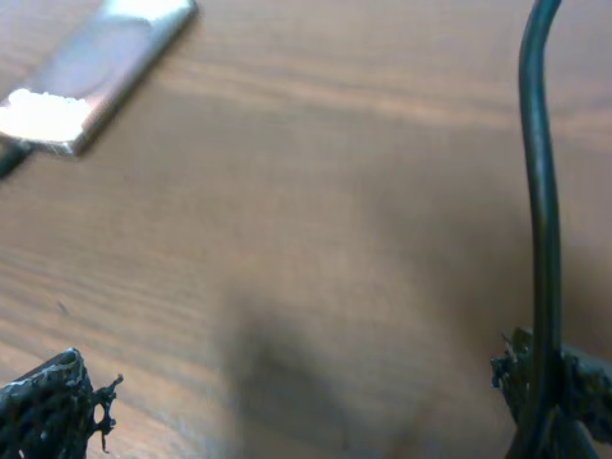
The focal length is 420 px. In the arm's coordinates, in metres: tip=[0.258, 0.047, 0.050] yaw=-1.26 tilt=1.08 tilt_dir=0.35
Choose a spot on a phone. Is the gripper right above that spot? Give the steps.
Phone: at (55, 110)
Spot straight below the gripper: (298, 432)
Gap right in the image ≈ -0.145 m
Gap up in the image ≈ 0.178 m
Image right, in the arm's axes = (cos(yaw), sin(yaw)) = (cos(-1.26), sin(-1.26)) = (0.306, -0.952)
Image up, in the arm's axes = (-sin(yaw), cos(yaw)) = (0.952, 0.306)
Move = gap right × image right + gap up × image up = -0.145 × (0.306, -0.952) + 0.178 × (0.952, 0.306) = (0.125, 0.193) m
New position = tip + move = (0.258, 0.047) + (0.125, 0.193) = (0.383, 0.240) m
Length of the move = √(0.125² + 0.193²) = 0.230 m
Lined up (within 0.02 m)? 0.230 ≥ 0.02, so no
